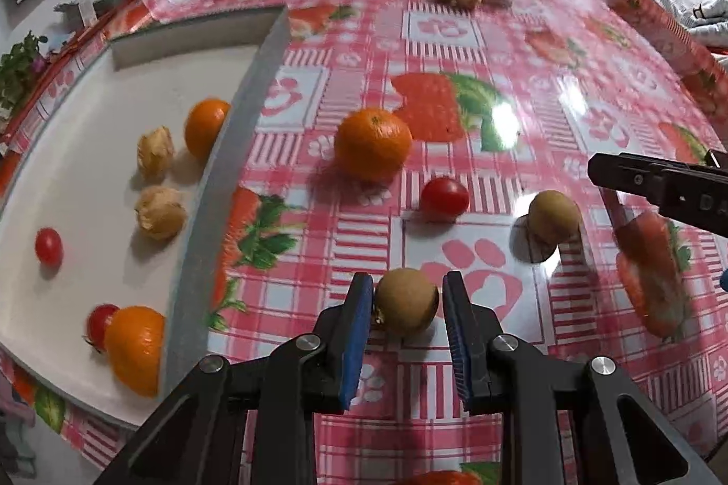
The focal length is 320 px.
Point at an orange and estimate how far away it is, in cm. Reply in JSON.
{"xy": [372, 144], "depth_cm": 14.7}
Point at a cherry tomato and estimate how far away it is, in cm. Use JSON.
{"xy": [444, 198], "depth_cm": 14.9}
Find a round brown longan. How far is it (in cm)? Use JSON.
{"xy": [406, 300], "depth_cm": 11.1}
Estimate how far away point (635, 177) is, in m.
0.135
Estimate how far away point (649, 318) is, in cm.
13.4
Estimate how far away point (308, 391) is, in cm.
6.1
